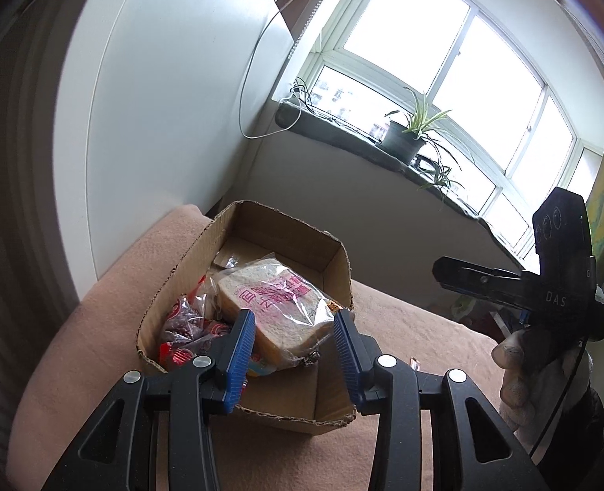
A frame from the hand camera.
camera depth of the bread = 21.0 centimeters
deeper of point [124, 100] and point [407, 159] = Point [407, 159]
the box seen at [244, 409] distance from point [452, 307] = 119.6 centimeters
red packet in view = True
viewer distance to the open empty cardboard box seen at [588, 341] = No open empty cardboard box in this image
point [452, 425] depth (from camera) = 4.3 centimeters
